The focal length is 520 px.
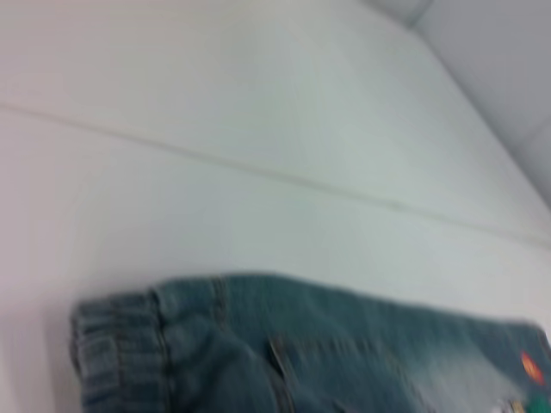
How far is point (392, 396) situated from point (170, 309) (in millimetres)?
171

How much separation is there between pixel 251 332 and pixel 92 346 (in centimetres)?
10.5

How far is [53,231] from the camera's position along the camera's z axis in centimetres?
30.2

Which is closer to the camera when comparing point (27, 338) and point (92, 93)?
point (27, 338)

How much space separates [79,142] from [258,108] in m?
0.225

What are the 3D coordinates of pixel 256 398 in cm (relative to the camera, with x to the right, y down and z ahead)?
(-0.6, 9.5, 26.4)

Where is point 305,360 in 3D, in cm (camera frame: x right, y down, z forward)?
(2.3, 9.6, 33.5)

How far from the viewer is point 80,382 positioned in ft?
0.798

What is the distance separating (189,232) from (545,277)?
21.07 inches

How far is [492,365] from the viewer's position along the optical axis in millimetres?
463

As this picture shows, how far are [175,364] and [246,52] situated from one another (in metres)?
0.440

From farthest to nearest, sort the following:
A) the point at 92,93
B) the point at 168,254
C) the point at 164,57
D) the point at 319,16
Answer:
the point at 319,16 > the point at 164,57 > the point at 92,93 > the point at 168,254

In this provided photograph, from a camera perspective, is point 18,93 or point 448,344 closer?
point 18,93

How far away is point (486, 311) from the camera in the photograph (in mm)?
539

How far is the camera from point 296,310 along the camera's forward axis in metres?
0.358

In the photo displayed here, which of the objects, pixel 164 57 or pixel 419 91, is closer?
pixel 164 57

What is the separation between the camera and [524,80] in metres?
1.015

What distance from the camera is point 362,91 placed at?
765mm

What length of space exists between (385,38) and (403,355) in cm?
81.1

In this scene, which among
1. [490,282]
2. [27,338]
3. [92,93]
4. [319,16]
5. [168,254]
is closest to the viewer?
[27,338]

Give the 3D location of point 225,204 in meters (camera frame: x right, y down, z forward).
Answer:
(-0.033, -0.004, 0.406)

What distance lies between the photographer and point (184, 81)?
49.1cm

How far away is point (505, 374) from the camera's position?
467mm
